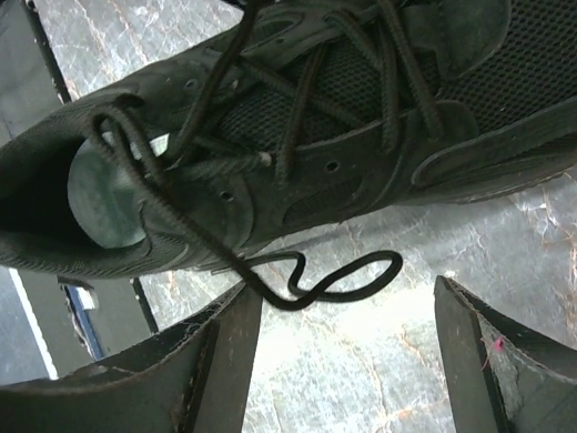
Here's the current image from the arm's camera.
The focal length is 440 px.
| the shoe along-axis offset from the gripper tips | 2.8 centimeters |
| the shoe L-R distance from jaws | right by 0.4 centimeters |
